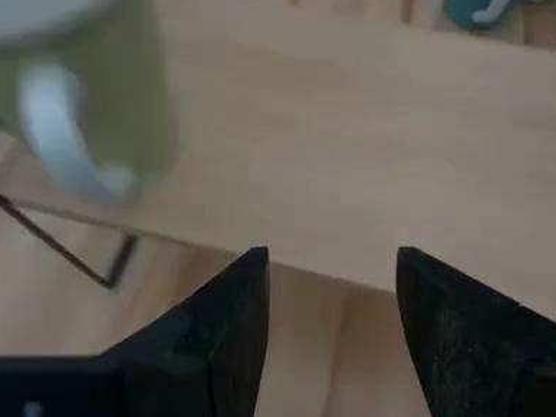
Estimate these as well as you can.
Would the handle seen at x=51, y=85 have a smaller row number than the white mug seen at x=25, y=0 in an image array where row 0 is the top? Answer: No
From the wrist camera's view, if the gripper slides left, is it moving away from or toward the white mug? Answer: Toward
